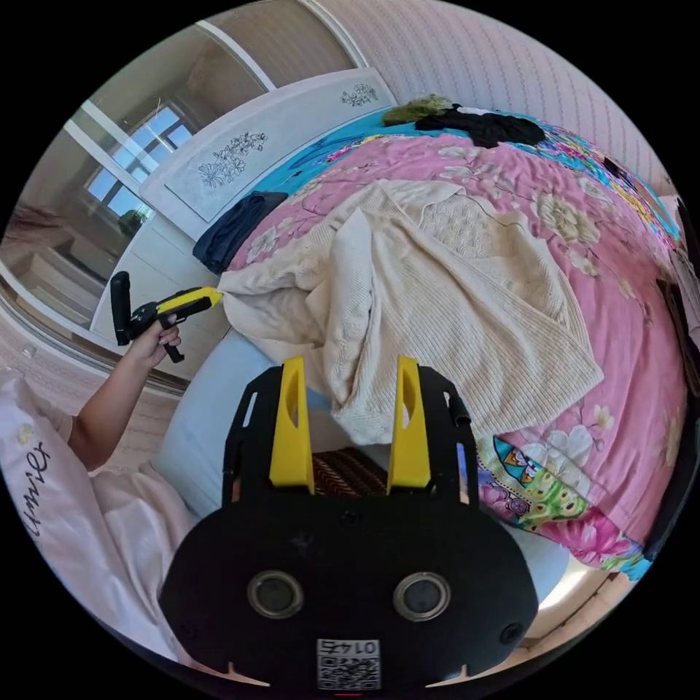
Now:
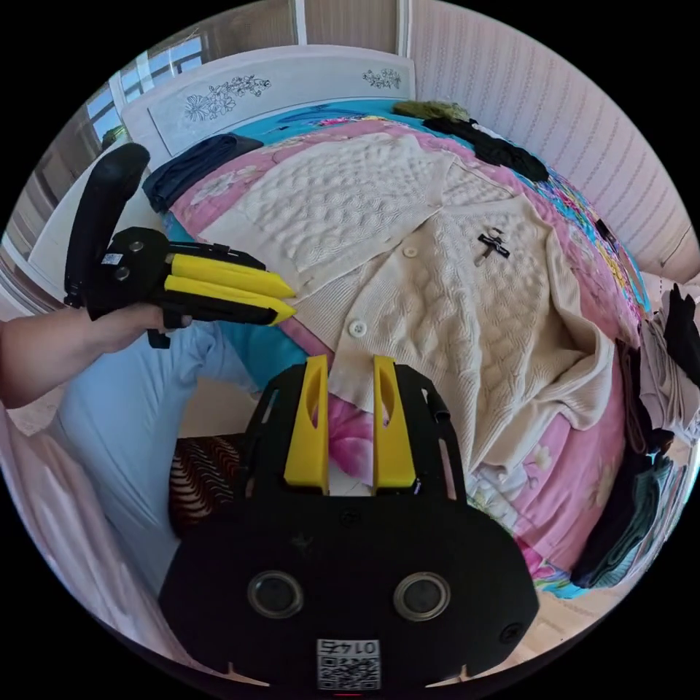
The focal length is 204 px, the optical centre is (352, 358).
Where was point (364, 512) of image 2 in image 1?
on the gripper
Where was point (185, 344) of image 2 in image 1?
hidden
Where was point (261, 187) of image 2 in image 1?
[304, 236]
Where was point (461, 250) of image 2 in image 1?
[488, 244]
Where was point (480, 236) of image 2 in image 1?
[502, 224]
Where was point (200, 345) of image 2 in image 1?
hidden
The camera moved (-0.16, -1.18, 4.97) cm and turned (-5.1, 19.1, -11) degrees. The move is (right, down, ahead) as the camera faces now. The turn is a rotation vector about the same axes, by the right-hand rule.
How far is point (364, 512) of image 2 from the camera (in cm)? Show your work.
Match in image 1: it moves with the camera, so can't triangulate
Estimated depth: about 4.6 cm
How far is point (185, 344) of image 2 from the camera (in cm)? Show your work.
Match in image 1: hidden, so can't triangulate
Estimated depth: about 26.5 cm
